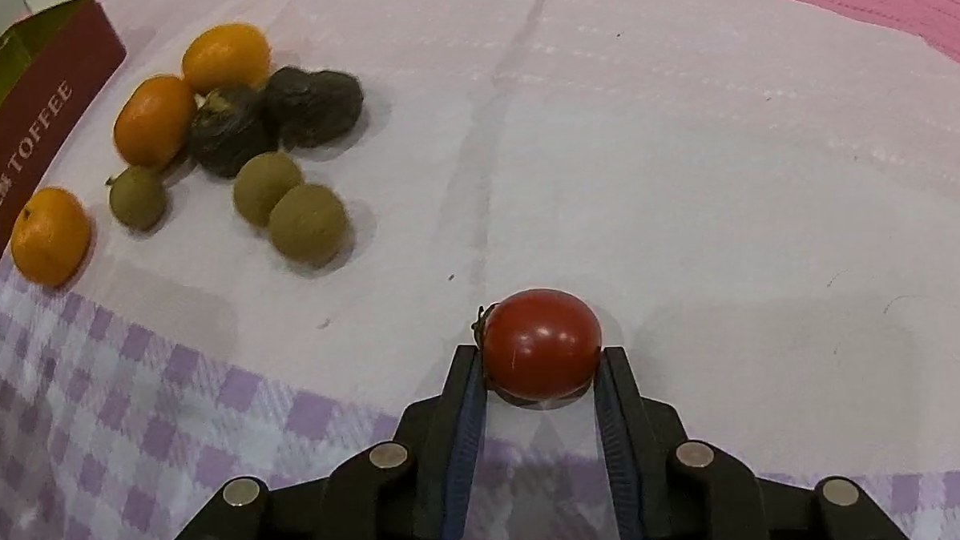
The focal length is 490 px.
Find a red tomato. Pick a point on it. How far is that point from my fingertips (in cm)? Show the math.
Where the fingertips would meet: pixel (544, 372), depth ≈ 12.9 cm
Red tomato: pixel (539, 340), depth ≈ 11.0 cm
Forward = object depth − fingertip depth = 11.0 − 12.9 = -1.9 cm
Right of the fingertips ≈ -0.1 cm
Down from the fingertips ≈ -1.3 cm
Total distance = √(forward² + right² + down²) = √((-1.9)² + (-0.1)² + (-1.3)²) = 2.3 cm
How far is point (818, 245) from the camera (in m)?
0.150
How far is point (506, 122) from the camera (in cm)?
17.5
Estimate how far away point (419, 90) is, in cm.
18.5
